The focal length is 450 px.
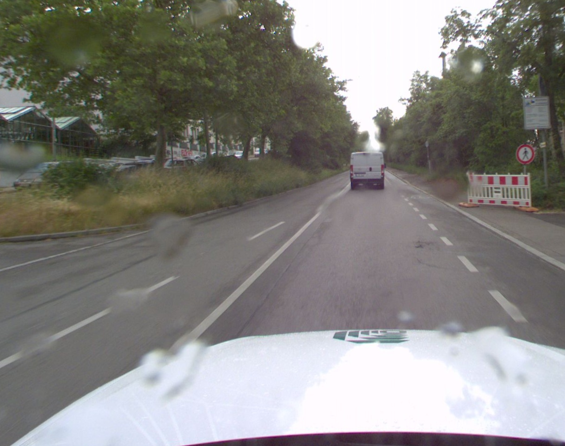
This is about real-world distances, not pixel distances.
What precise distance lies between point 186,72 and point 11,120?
92.5 ft

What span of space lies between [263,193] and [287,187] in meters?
5.27

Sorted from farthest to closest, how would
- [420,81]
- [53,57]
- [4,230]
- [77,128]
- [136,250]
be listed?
[77,128] → [420,81] → [53,57] → [4,230] → [136,250]

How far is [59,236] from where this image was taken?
11.9 meters

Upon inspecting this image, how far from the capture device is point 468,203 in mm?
13626

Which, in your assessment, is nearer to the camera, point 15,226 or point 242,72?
point 15,226

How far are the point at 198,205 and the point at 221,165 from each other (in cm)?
894

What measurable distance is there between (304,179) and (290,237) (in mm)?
27335

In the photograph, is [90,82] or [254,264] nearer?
[254,264]

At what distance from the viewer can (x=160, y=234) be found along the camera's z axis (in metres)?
11.6

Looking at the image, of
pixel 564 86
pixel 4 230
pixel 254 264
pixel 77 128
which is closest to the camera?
pixel 254 264

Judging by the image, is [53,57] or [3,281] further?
[53,57]

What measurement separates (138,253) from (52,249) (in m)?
2.44

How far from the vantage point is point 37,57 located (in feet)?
59.0

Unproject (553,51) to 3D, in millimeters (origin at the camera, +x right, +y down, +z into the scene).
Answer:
(8370, -5169, 12103)

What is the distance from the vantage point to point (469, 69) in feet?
71.0

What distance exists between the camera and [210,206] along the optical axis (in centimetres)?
1675

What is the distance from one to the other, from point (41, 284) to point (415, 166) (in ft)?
143

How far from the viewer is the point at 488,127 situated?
23102mm

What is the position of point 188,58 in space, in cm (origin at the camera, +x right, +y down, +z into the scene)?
(-310, -556, 1541)

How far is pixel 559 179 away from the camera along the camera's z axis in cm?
1314

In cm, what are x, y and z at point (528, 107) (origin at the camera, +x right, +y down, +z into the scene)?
(756, -346, 1240)

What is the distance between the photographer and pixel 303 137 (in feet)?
157
